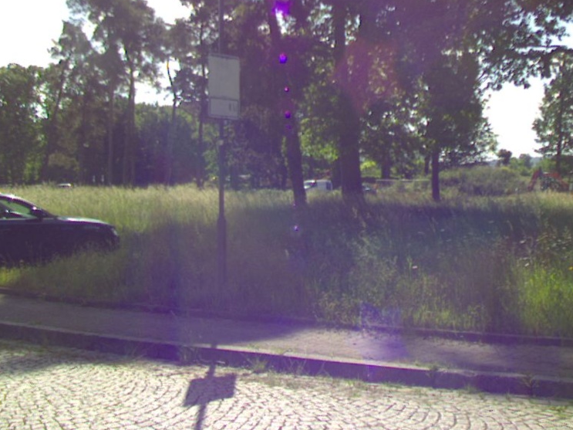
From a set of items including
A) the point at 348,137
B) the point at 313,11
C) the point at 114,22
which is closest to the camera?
the point at 313,11

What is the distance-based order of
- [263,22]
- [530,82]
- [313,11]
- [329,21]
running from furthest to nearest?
1. [329,21]
2. [313,11]
3. [263,22]
4. [530,82]

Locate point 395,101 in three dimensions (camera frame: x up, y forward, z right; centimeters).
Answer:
(558, 3853, 549)

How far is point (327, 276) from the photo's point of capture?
8966 mm

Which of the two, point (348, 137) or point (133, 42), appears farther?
point (133, 42)

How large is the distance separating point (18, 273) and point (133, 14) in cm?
6132

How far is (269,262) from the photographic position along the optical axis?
960cm

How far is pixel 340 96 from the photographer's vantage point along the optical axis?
35512 mm

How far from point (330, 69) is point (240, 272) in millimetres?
35464

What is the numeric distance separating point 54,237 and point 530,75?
18.9 meters

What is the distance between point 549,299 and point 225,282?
3.62m

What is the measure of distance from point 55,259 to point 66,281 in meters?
1.46

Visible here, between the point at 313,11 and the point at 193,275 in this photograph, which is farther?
the point at 313,11

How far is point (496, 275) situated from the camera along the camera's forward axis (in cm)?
836

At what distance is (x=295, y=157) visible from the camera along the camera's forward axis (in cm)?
3738

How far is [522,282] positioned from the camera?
8.49 metres

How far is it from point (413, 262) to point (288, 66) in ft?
84.4

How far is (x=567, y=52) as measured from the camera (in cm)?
2283

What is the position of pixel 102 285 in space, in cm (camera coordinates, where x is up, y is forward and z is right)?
(-89, 1013, -241)

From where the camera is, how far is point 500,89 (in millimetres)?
26572

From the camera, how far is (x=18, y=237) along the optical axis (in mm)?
12430

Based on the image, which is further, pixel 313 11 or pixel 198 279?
pixel 313 11

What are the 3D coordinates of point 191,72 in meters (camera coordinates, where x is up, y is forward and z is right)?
(13.12, 72.47, -9.00)
